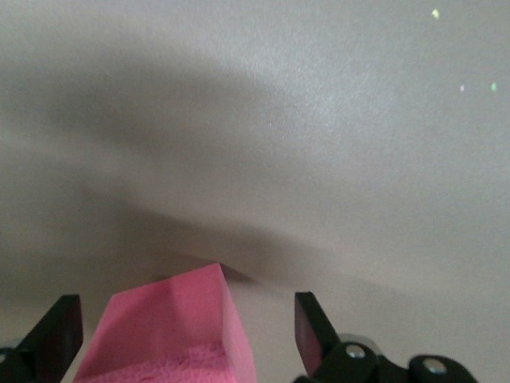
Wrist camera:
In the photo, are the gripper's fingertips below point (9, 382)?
No.
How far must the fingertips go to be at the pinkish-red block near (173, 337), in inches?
1.3 inches, roughly.
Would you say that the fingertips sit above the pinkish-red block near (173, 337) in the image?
Yes.
